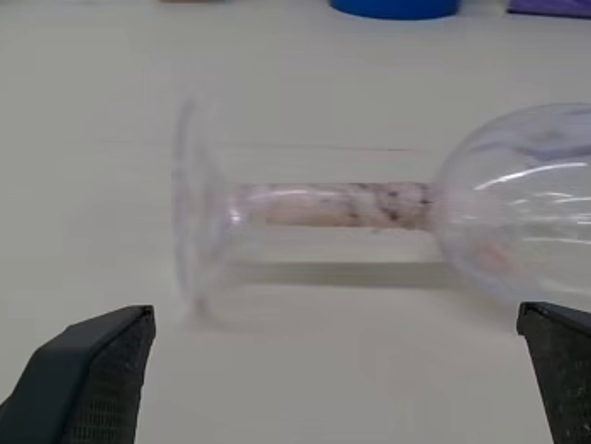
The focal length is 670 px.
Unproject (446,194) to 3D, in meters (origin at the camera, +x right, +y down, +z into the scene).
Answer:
(0.052, -0.009, 0.231)

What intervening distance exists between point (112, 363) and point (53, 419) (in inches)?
0.62

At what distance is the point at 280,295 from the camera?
22.3cm

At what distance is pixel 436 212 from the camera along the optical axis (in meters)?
0.227

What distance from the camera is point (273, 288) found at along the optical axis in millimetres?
225

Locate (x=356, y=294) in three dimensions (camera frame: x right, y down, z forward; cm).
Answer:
(2.0, 2.4, 22.3)

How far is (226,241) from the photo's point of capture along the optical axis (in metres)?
0.249

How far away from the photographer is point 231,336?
0.205 metres

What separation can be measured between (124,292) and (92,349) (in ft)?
0.498

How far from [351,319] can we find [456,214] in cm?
5.2

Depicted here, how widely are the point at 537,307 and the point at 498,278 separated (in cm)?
12.5

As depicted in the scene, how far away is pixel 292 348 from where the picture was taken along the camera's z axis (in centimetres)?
20.1

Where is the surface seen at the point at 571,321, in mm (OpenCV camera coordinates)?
(37, 13, 90)

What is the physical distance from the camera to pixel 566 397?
8.9cm

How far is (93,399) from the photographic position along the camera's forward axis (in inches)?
2.85

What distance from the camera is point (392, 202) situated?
0.741 feet
